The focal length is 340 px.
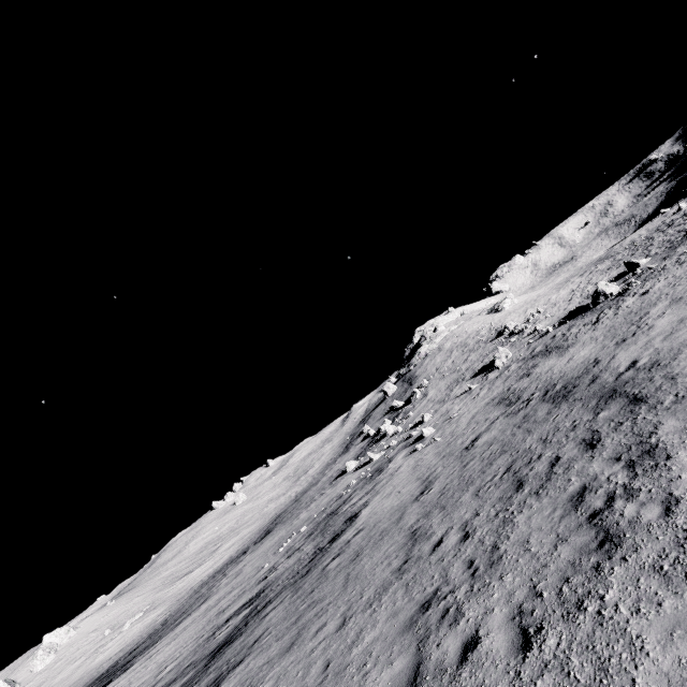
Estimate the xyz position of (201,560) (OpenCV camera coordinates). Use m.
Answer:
(-23.96, 36.62, 57.88)

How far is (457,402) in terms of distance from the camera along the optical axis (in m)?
32.5

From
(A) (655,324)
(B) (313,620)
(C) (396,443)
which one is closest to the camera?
(B) (313,620)

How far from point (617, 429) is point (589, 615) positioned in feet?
19.1

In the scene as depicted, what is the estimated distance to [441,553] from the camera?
9.27 m

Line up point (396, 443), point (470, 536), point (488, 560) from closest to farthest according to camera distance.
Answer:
point (488, 560) < point (470, 536) < point (396, 443)

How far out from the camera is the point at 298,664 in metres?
8.86

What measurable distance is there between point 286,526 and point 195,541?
5339cm

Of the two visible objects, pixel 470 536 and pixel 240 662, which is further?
pixel 240 662

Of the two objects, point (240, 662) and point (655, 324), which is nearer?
point (240, 662)

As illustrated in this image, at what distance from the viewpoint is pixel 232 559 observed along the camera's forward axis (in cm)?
4256

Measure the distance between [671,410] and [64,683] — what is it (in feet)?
193

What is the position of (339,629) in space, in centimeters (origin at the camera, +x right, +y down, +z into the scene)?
(-10, 761, 914)

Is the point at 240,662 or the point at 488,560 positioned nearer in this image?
the point at 488,560

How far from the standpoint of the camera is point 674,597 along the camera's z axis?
4387 millimetres

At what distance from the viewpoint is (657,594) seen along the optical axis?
4.56 meters

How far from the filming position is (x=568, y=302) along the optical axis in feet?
132

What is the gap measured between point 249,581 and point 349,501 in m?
8.17

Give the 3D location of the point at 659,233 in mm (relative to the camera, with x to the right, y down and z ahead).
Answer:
(36985, -12873, 40188)

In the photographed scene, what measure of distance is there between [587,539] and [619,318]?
62.2 feet

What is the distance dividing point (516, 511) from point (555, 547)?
7.04 feet

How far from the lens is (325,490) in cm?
3991

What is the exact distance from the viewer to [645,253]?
34.8 metres
